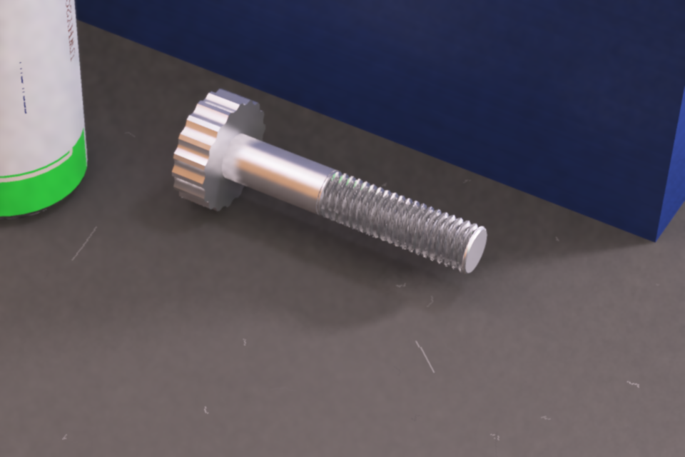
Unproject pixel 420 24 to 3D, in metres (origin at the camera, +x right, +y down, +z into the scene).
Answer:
(0.026, -0.067, 0.605)

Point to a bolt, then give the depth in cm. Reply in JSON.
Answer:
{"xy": [242, 159], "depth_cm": 59.4}

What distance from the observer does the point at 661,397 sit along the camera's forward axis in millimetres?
554

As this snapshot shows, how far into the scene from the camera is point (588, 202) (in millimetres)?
611

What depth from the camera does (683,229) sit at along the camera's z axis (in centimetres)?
61.1

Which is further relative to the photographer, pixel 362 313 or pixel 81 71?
pixel 81 71

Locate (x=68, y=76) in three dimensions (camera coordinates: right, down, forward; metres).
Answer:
(-0.087, -0.048, 0.583)

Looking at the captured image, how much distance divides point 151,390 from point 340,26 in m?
0.149

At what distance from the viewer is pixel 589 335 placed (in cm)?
57.2

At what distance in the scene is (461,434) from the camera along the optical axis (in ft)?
1.772

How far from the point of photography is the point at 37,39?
1.842 feet

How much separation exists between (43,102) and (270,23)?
0.099 meters

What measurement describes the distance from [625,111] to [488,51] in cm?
4.9

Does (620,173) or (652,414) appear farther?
(620,173)

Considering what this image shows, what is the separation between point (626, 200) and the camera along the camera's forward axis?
0.602 metres

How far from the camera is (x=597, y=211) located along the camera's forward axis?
0.612 meters

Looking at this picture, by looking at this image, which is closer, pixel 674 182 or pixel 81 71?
pixel 674 182

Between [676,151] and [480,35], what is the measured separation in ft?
0.239
